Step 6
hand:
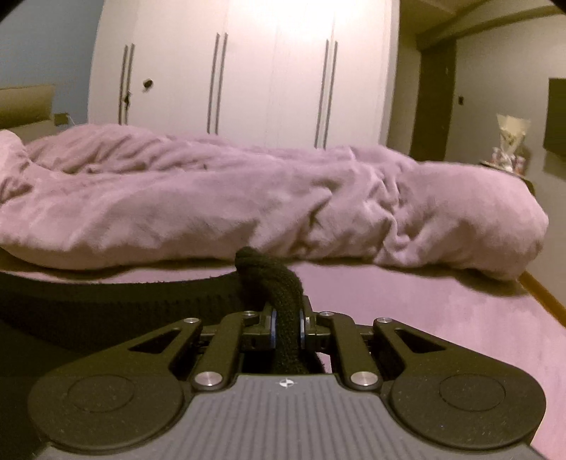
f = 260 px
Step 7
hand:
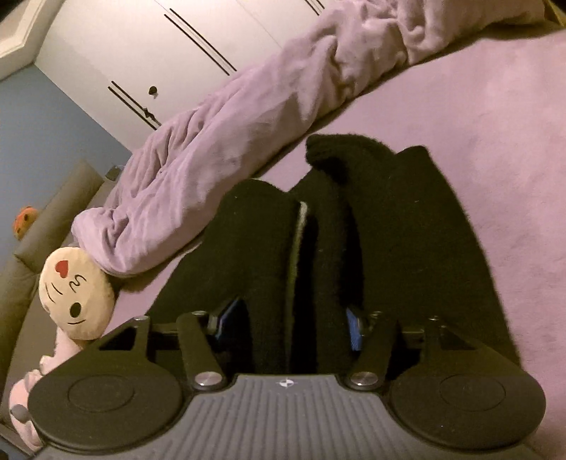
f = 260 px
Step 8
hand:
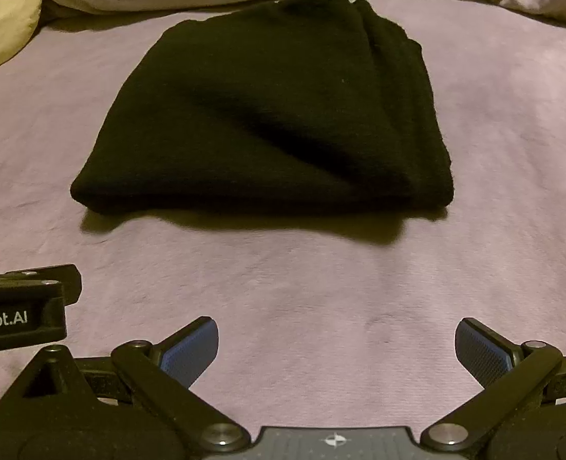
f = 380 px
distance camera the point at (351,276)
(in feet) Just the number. 0.8
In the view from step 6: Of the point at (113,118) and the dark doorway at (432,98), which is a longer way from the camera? dark doorway at (432,98)
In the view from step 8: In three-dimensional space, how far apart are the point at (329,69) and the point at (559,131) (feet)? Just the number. 0.8
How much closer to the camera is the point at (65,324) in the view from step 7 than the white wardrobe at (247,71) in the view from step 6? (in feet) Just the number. 3.4
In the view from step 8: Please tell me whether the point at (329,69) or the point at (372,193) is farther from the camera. point at (329,69)
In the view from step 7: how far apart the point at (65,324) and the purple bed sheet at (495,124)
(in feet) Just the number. 3.2
